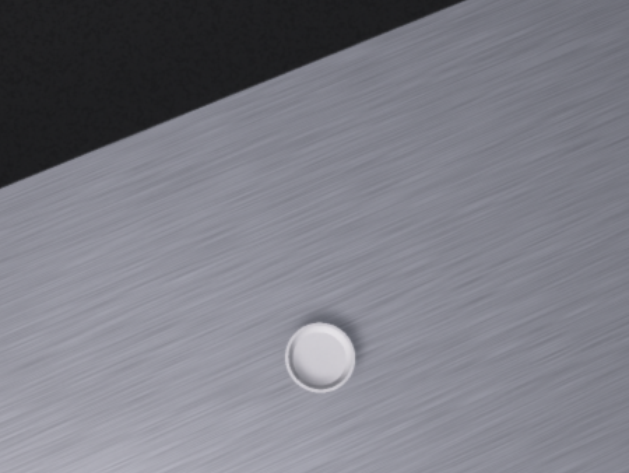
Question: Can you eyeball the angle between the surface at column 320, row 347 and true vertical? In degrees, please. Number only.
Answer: 90

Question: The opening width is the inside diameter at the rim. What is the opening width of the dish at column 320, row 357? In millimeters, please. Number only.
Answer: 53

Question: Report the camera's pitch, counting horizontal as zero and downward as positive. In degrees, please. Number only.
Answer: 73

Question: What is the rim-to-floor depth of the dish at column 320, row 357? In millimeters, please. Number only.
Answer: 8

